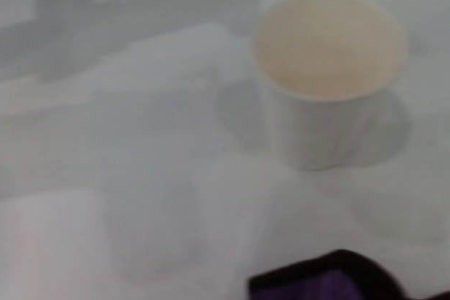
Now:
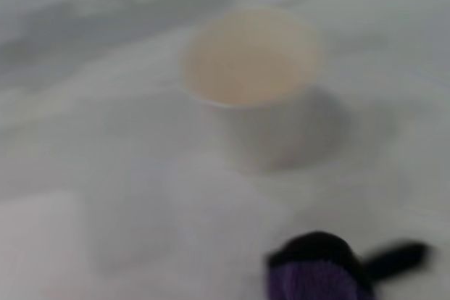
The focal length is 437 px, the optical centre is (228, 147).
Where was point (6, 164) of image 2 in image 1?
[14, 149]
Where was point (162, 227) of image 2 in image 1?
[186, 221]
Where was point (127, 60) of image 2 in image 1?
[142, 43]
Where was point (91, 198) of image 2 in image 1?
[109, 189]
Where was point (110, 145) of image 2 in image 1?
[127, 133]
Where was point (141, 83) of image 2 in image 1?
[158, 69]
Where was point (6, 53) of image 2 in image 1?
[11, 29]
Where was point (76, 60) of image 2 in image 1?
[87, 41]
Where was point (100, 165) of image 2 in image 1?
[117, 154]
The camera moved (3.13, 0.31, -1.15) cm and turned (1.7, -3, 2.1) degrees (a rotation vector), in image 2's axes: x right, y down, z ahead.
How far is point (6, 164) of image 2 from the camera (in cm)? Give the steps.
Match in image 1: (14, 149)
Lens distortion: small
With the camera's turn undone = (14, 149) rotated by (-1.7, 3, -2.1) degrees = (42, 169)
Parallax in x = 42 - 6 = 36 px
Pixels from centre = 42 - 228 = -186 px
Depth = (focal length · move right - pixels from centre · move ahead) / parallax = (437 · 3.13 - (-186) · (-1.15)) / 36 = (1367.81 - 213.9) / 36 = 1153.91 / 36 = 32.1 cm
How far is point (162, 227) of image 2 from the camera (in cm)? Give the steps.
Match in image 1: (186, 221)
Lens distortion: small
With the camera's turn undone = (186, 221) rotated by (-1.7, 3, -2.1) degrees = (212, 235)
Parallax in x = 212 - 162 = 50 px
Pixels from centre = 212 - 228 = -16 px
Depth = (focal length · move right - pixels from centre · move ahead) / parallax = (437 · 3.13 - (-16) · (-1.15)) / 50 = (1367.81 - 18.4) / 50 = 1349.41 / 50 = 27.0 cm
